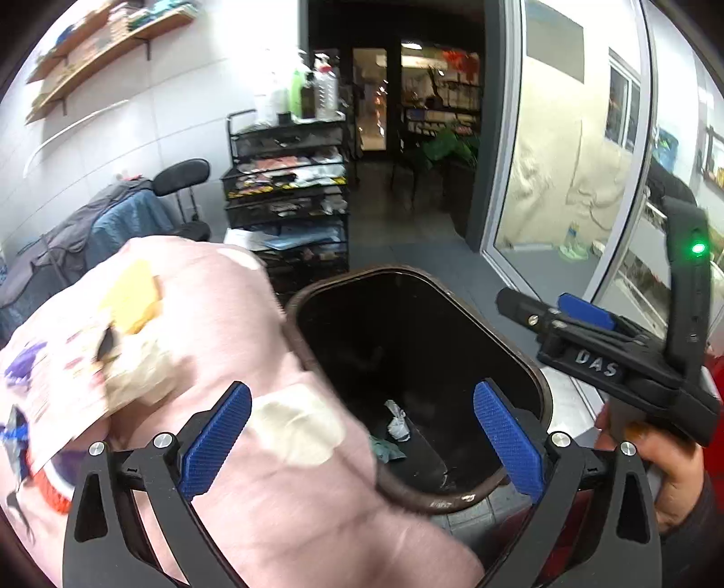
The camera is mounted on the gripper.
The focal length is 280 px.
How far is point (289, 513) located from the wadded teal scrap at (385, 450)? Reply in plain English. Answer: The distance separating point (289, 513) and the wadded teal scrap at (385, 450) is roughly 37.4 cm.
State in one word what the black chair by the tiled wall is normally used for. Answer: Sitting
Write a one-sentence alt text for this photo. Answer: A gripper with blue pads reaches over a pink spotted cloth and a dark open bin, while a hand holds another gripper device at the right.
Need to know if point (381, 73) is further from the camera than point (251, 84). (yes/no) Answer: yes
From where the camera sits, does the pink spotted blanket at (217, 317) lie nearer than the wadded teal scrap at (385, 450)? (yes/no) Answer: yes
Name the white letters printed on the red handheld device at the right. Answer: The device is black; it reads "DAS".
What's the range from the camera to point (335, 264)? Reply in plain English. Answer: From the lens, point (335, 264) is about 82.0 cm away.
